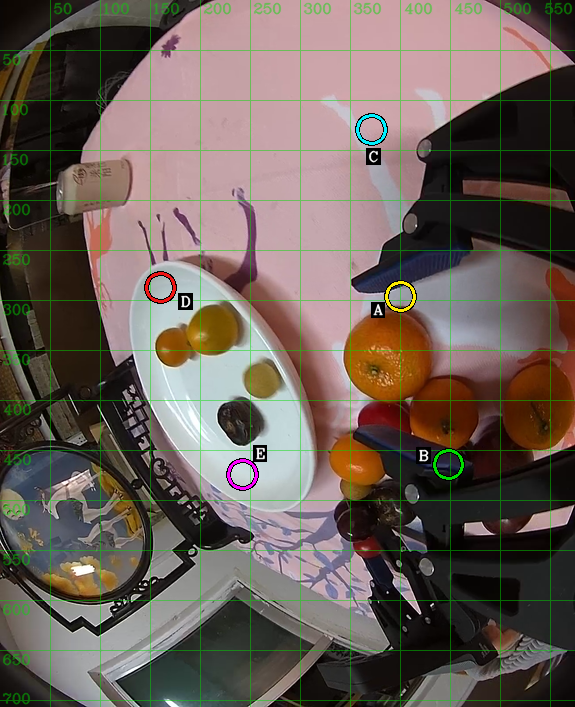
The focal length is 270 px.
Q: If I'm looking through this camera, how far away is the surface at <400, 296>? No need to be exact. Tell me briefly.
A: Estimated at 13cm.
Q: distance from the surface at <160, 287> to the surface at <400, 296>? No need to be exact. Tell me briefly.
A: Around 20cm.
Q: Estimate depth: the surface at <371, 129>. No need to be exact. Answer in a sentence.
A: It's roughly 9cm from the lens.
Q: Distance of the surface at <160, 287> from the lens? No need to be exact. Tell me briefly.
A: Close to 22cm.
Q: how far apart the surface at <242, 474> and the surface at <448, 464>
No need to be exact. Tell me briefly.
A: 26cm
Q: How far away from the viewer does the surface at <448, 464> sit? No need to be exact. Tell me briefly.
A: Looks like 6cm.
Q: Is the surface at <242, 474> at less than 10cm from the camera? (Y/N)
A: N
